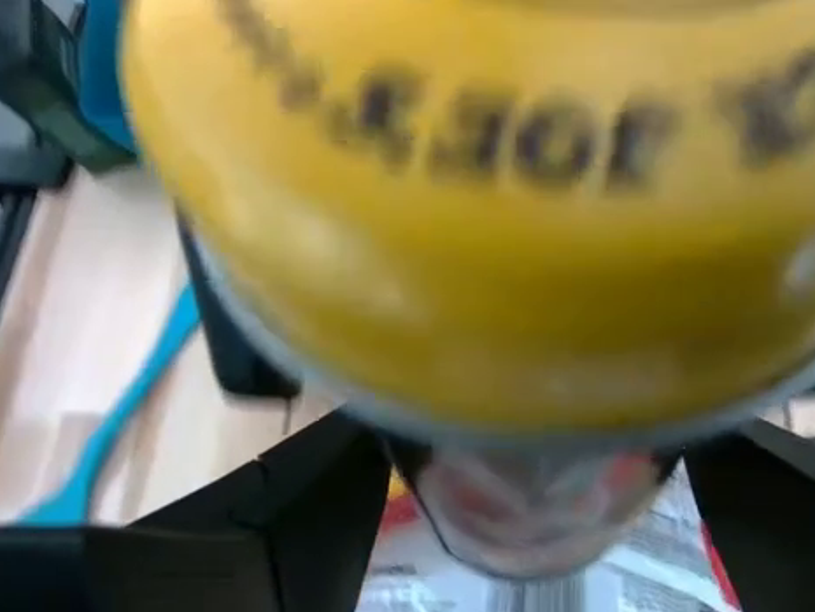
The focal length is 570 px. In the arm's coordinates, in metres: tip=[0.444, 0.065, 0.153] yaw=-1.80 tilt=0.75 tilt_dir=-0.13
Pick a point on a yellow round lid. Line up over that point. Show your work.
Yellow round lid: at (554, 209)
Going straight down, the gripper lands at: (542, 415)
Error right in the image ≈ 0.001 m
Error up in the image ≈ -0.001 m
Image right, in the arm's axes = (cos(yaw), sin(yaw)) = (cos(-1.80), sin(-1.80)) = (-0.227, -0.974)
Image up, in the arm's axes = (-sin(yaw), cos(yaw)) = (0.974, -0.227)
Move = error right * image right + error up * image up = 0.001 * (-0.227, -0.974) + (-0.001) * (0.974, -0.227) = (-0.001, -0.001) m
New position = tip + move = (0.444, 0.065) + (-0.001, -0.001) = (0.443, 0.064) m
Length of the move = sqrt((-0.001)^2 + (-0.001)^2) = 0.001 m
Lined up before moving (within 0.02 m)? 0.001 < 0.02, so yes
